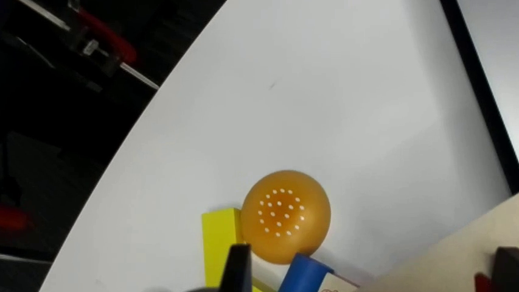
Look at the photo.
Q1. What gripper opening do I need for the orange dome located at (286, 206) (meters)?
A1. Somewhere near 0.066 m.

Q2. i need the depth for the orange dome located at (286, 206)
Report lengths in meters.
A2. It's about 0.315 m away.

